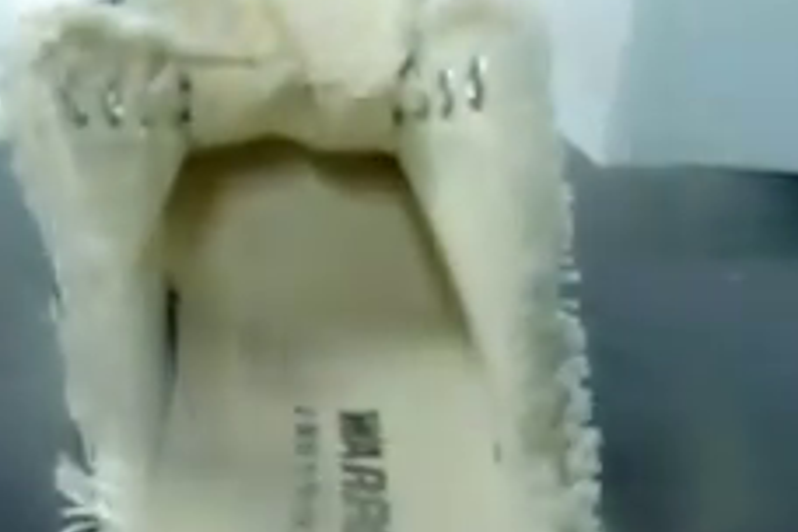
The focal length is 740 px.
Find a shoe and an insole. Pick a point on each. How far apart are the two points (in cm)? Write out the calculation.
Shoe: pixel (292, 183), depth ≈ 17.0 cm
Insole: pixel (330, 484), depth ≈ 13.1 cm
Offset in the image plane ≈ 6.5 cm
Depth offset = 17.0 - 13.1 = 3.9 cm
Total distance = √(offset in the image plane² + depth offset²) = √(6.5² + 3.9²) = 7.6 cm
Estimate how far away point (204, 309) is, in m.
0.16
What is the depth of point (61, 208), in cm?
10.2
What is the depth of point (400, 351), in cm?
15.8
